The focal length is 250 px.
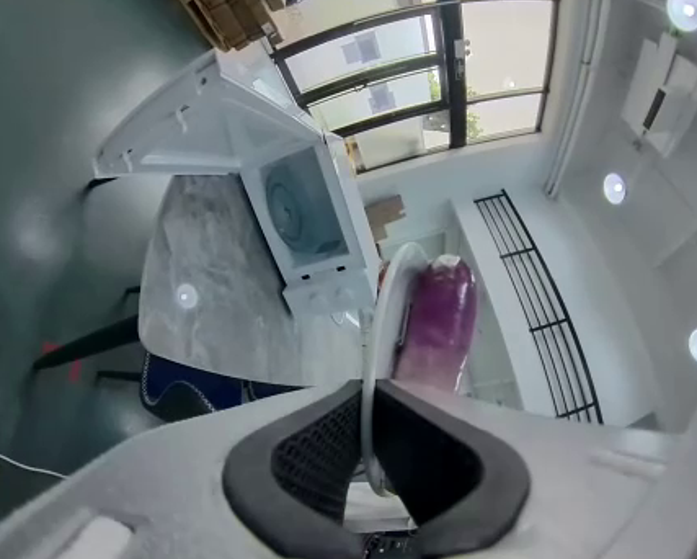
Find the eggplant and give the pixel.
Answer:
(439, 322)

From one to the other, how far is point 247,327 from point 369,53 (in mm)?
3880

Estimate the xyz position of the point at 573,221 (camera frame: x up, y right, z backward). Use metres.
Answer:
(1.111, 4.437, -3.651)

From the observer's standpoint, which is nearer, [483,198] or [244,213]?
[244,213]

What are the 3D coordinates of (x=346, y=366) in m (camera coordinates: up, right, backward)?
(-0.387, -0.011, -1.066)

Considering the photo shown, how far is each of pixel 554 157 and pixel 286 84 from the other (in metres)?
5.097

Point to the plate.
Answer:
(379, 322)

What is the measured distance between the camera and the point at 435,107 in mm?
3303

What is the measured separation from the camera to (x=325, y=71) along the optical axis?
2.846m

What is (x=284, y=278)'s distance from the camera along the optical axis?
2.227ft

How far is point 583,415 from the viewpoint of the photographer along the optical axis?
8.431 ft

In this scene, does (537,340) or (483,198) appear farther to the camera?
(483,198)

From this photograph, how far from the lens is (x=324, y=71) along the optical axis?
2838 mm

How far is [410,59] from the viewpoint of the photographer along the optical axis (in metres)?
2.689

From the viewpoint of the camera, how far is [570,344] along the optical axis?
9.905ft

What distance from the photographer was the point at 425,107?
10.891 ft

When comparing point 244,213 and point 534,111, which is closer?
point 244,213

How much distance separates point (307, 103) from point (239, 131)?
3.862 m

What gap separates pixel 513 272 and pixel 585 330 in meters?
1.598
